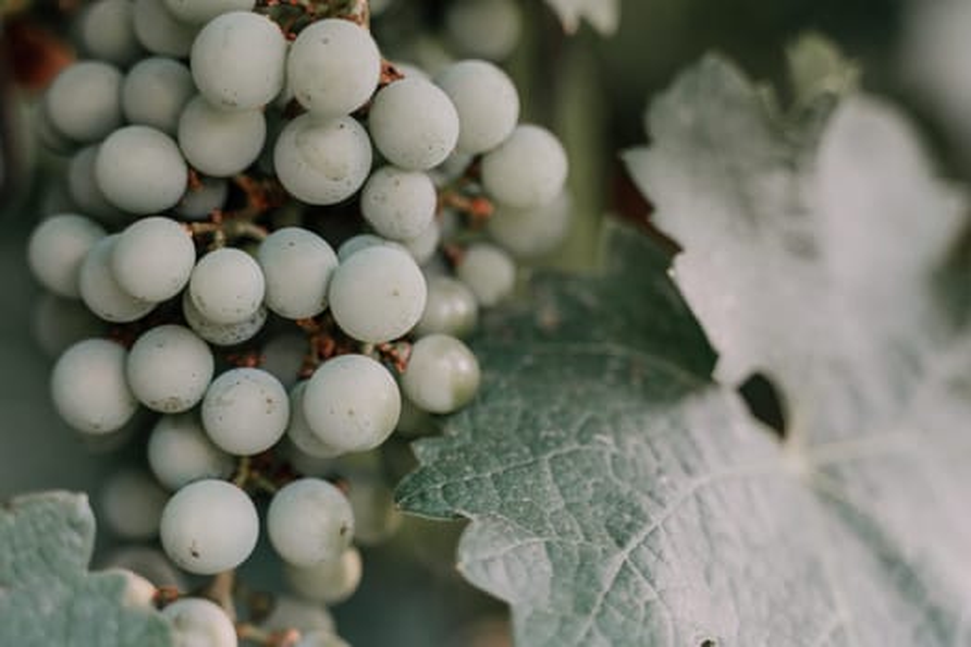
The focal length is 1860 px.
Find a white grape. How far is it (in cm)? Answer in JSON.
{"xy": [352, 403], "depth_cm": 26.2}
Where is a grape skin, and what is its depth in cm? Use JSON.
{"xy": [209, 527], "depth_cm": 26.2}
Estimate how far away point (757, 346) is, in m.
0.333
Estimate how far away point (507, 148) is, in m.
0.292
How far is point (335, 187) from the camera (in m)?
0.269
